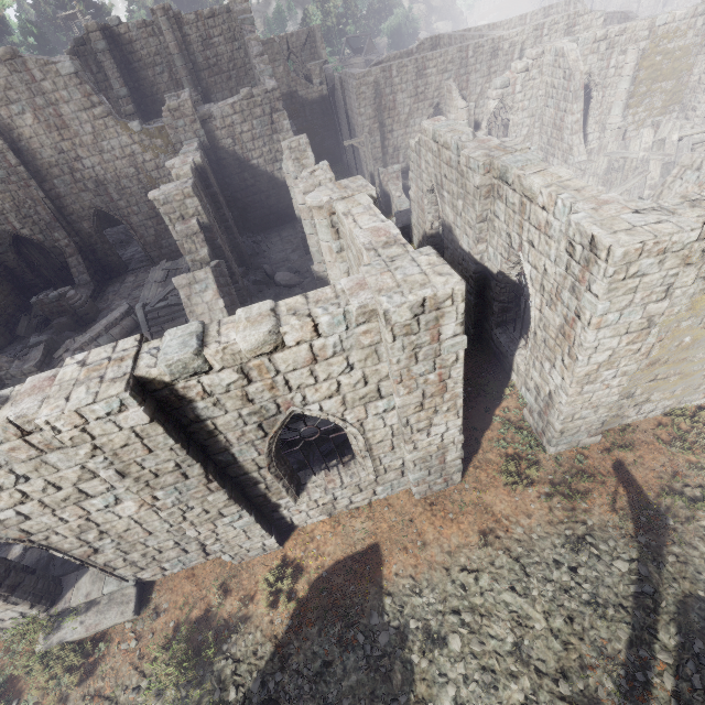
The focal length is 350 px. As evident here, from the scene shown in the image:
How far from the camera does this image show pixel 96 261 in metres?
22.2

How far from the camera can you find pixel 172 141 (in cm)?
1964

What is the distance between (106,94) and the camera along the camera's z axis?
80.6 feet

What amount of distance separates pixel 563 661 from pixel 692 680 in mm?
1947

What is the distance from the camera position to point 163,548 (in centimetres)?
836

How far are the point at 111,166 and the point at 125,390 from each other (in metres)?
21.1

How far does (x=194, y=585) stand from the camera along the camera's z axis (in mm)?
8930

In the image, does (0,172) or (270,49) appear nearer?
(0,172)

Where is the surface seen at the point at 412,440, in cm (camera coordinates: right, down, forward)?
(126, 184, 739)

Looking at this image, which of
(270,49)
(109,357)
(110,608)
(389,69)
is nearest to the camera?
(109,357)

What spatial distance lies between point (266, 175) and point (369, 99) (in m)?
8.38

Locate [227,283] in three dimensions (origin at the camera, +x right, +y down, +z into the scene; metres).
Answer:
(-4.33, -2.38, 12.20)

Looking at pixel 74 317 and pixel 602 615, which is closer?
pixel 602 615

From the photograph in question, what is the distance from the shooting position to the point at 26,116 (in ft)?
57.5

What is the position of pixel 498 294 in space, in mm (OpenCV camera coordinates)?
(4480, -1775, 10820)

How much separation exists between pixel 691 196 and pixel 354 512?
9610 millimetres

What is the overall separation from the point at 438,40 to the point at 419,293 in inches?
1382

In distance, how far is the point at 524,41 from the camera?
22516 mm

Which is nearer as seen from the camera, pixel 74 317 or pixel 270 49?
pixel 74 317

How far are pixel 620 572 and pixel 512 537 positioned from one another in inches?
80.6

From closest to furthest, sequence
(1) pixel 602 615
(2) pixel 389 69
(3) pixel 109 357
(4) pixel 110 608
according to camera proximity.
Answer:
1. (3) pixel 109 357
2. (1) pixel 602 615
3. (4) pixel 110 608
4. (2) pixel 389 69

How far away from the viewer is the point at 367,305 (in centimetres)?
531

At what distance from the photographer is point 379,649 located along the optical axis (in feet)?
23.7
